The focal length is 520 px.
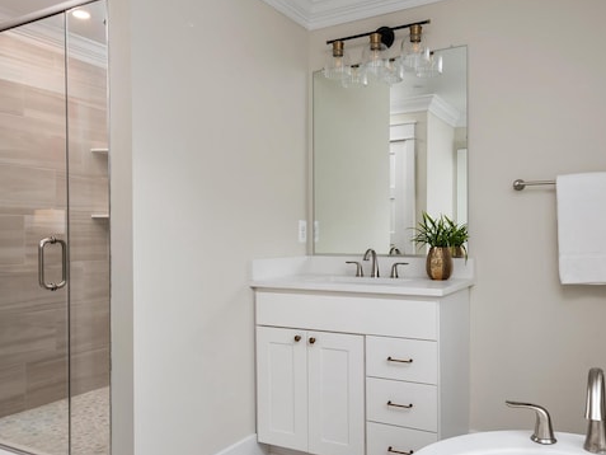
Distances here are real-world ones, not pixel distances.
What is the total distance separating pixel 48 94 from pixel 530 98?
2257mm

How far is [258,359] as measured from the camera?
2614 mm

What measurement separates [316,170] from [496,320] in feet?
4.29

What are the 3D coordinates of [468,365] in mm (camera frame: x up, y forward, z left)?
(-697, 2611, -836)

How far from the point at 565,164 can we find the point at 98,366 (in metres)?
2.27

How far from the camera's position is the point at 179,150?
7.28 ft

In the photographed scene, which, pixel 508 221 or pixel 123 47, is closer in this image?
pixel 123 47

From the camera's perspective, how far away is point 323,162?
312cm

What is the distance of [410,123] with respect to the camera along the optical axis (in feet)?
9.32

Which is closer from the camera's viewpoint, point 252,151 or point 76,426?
point 76,426

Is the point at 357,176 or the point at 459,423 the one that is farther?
the point at 357,176

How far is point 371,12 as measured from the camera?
2954 mm

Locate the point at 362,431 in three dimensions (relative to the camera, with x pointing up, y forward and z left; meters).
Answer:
(-0.92, 2.33, -0.27)

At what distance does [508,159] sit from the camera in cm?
259

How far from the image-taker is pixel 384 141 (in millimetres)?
2909

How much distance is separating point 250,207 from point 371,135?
0.83 m

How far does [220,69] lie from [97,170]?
0.74m

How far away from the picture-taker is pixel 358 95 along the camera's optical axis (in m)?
3.03

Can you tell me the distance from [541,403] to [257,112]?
2.01 m

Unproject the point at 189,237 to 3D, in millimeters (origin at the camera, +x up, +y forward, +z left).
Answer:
(-42, 2262, 485)

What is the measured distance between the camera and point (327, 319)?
2.44 m

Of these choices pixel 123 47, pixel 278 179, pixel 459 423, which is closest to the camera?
pixel 123 47

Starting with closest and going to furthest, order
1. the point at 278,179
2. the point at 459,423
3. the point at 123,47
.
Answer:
the point at 123,47
the point at 459,423
the point at 278,179
